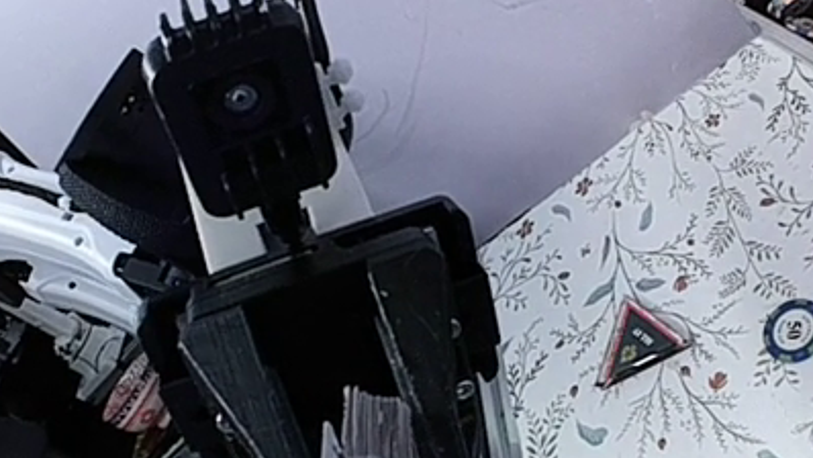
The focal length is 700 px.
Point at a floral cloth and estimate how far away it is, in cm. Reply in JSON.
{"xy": [771, 189], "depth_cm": 40.5}
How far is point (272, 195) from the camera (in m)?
0.176
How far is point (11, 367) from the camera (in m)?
3.260
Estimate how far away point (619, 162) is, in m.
0.535
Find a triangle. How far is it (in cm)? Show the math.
Position in the image: (642, 342)
Opposite edges: (611, 384), (659, 320)
Apparent size = sqrt((659 - 611)^2 + (384 - 320)^2) = 80 px
True size ≈ 5.2 cm
Distance from the camera = focal length * true size / apparent size = 700 * 5.2 / 80 = 45.5 cm
